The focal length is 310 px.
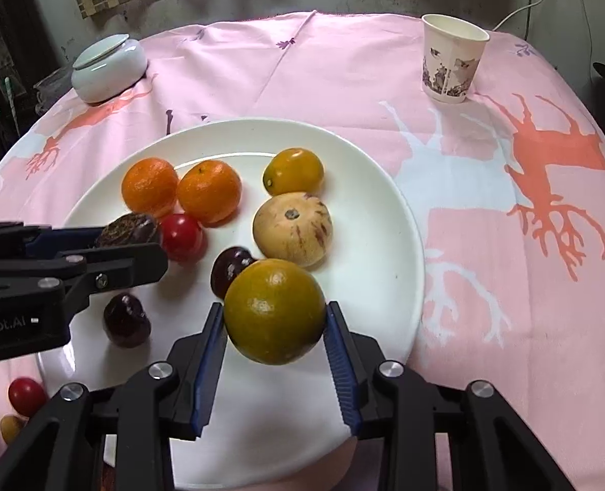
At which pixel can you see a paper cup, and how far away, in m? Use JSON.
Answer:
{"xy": [452, 58], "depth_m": 0.237}

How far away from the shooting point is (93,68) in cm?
34.7

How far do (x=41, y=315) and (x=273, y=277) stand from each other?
0.256ft

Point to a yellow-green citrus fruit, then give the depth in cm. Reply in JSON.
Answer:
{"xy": [275, 314], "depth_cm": 10.4}

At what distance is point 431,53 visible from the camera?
25.0 cm

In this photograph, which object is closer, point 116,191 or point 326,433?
point 326,433

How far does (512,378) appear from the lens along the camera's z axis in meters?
0.137

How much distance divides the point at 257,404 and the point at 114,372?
3.73 inches

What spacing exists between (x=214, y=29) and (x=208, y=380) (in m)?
0.617

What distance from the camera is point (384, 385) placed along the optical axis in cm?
7.4

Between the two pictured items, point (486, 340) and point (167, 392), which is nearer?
point (167, 392)

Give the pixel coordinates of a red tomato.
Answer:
[25, 395]

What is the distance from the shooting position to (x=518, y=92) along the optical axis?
0.906ft

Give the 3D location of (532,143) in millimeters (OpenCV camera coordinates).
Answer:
(222, -93, 227)

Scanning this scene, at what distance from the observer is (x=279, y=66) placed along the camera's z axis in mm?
356

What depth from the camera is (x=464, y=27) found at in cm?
24.1

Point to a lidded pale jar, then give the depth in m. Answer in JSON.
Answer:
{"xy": [108, 67], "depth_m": 0.356}

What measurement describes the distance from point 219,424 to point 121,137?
330mm

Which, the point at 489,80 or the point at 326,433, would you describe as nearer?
the point at 326,433

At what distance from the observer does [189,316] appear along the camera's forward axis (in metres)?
0.180

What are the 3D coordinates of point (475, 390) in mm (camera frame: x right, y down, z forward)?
(46, 38, 66)
